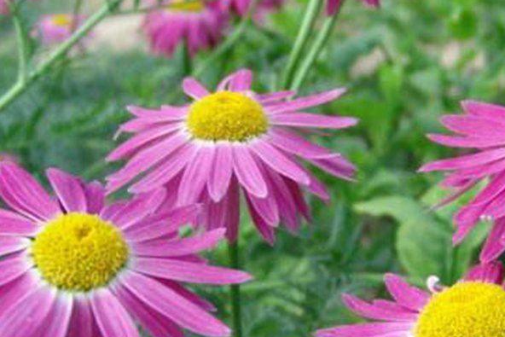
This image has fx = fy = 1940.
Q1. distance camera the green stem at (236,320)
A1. About 44.0 centimetres.

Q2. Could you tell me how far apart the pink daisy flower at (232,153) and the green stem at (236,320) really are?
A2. About 4.0 centimetres, straight-line.

